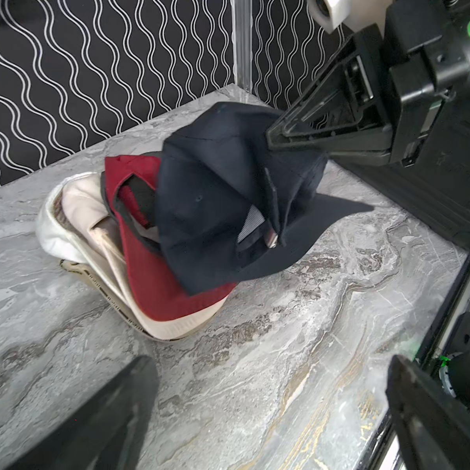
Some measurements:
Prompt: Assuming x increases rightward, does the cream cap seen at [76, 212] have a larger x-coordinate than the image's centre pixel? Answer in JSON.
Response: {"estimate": "no"}

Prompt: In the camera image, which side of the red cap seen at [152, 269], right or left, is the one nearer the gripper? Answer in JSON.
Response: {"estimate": "right"}

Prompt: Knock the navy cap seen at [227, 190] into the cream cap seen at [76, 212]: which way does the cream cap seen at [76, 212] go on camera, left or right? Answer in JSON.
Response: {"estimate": "left"}

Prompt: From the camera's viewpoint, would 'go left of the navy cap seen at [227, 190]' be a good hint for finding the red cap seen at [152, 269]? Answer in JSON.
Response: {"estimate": "yes"}

